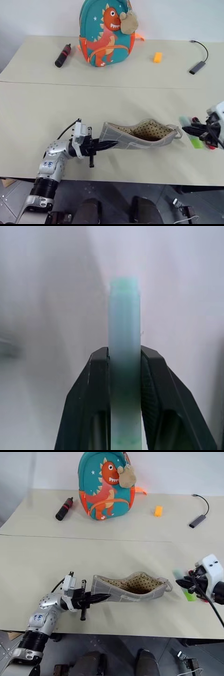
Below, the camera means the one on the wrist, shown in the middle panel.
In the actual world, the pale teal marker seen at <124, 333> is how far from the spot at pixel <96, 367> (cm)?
2.1 centimeters.
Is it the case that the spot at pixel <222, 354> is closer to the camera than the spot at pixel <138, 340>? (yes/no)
No.
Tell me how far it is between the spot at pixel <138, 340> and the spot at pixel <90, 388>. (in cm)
3.2 centimeters.
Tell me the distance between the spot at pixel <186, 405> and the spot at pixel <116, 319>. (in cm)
4.4 centimeters.
